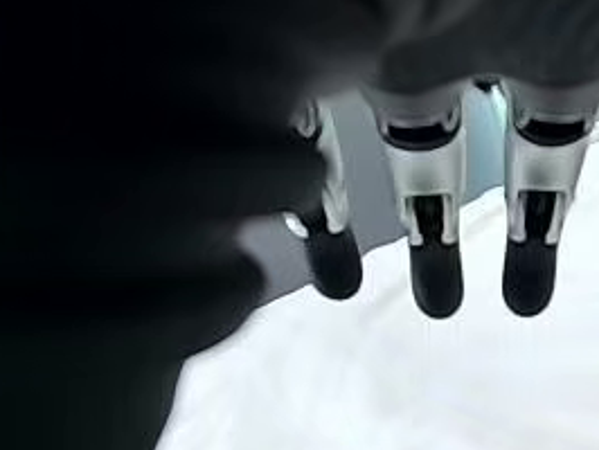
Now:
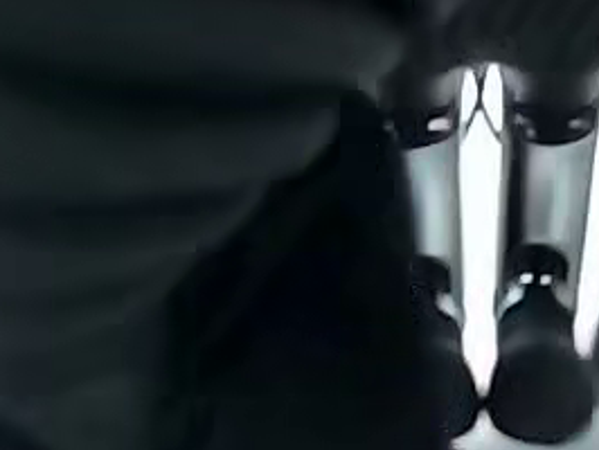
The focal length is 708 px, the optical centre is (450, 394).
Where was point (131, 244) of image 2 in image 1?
on the gripper
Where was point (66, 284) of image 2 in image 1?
on the gripper
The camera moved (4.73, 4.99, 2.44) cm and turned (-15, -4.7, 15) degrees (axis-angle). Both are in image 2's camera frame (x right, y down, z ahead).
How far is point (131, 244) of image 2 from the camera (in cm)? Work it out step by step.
Match in image 1: it moves with the camera, so can't triangulate
Estimated depth ≈ 6.4 cm
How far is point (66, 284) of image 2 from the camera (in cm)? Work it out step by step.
Match in image 1: it moves with the camera, so can't triangulate
Estimated depth ≈ 6.5 cm
